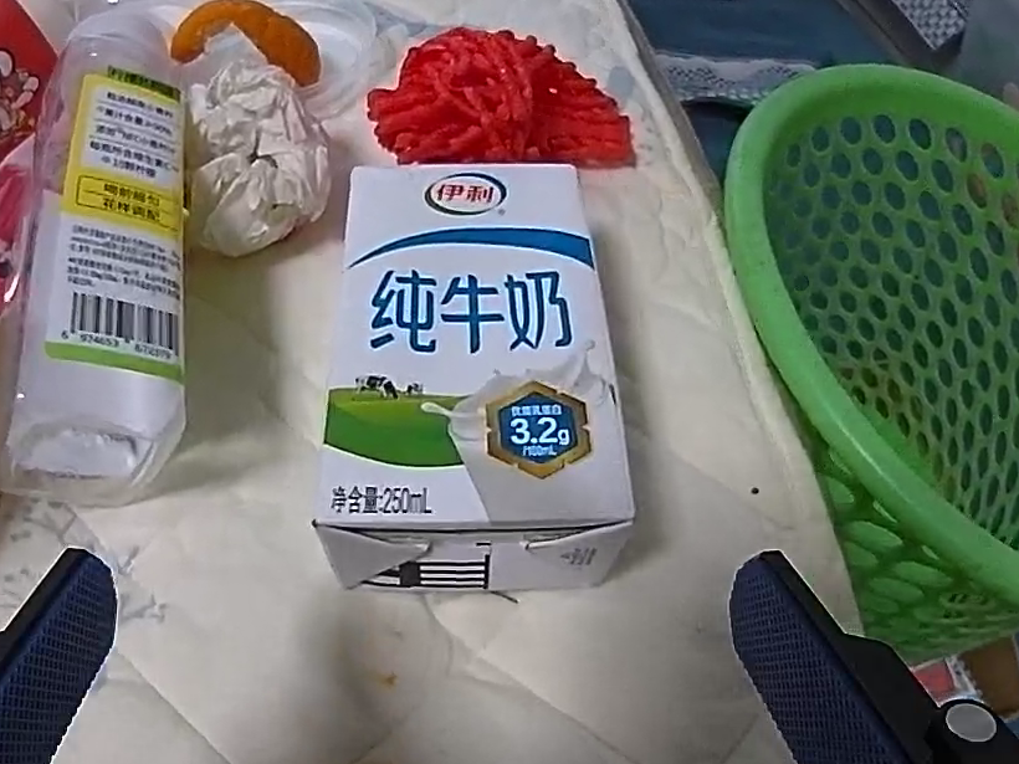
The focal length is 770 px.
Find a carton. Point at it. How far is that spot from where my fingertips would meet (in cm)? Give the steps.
Where the fingertips would meet: pixel (429, 553), depth ≈ 12.9 cm
Carton: pixel (475, 462), depth ≈ 15.1 cm
Forward = object depth - fingertip depth = 15.1 - 12.9 = 2.2 cm
Right of the fingertips ≈ 0.9 cm
Down from the fingertips ≈ -1.3 cm
Straight-line distance = sqrt(forward^2 + right^2 + down^2) = sqrt(2.2^2 + 0.9^2 + (-1.3)^2) = 2.7 cm
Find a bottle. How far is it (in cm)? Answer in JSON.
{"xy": [95, 411], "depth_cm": 15.7}
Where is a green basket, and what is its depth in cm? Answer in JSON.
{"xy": [1007, 367], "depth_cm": 34.4}
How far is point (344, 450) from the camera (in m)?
0.154
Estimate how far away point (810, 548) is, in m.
0.179
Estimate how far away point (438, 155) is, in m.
0.222
